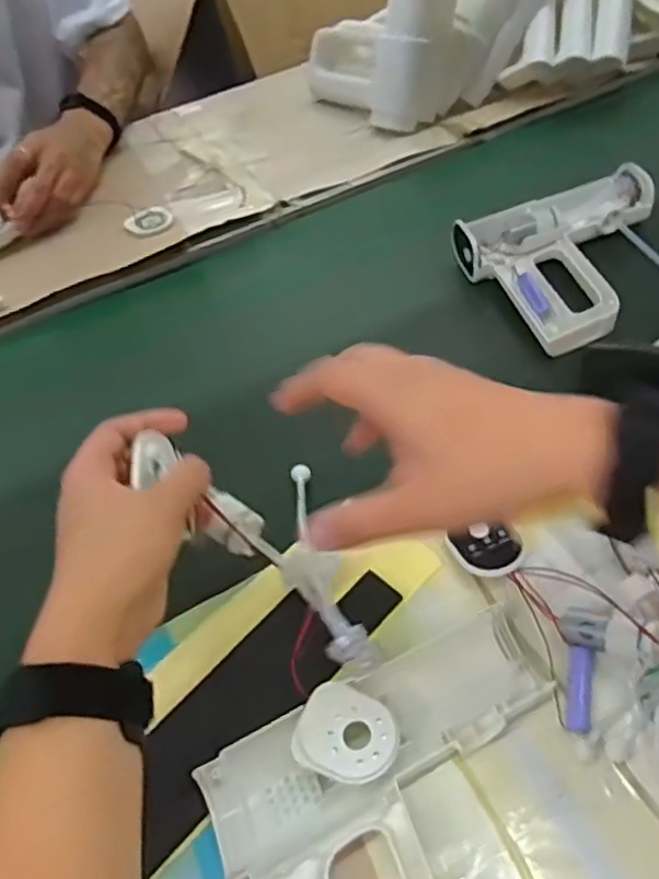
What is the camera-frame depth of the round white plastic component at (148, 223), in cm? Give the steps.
Opposite edges: (125, 230), (173, 214)
True size parallel to the image plane ~ 5.8 cm
Apparent size = sqrt((173 - 125)**2 + (230 - 214)**2) = 51 px
Focal length ~ 690 px
Distance from the camera = focal length * true size / apparent size = 690 * 5.8 / 51 = 78.5 cm
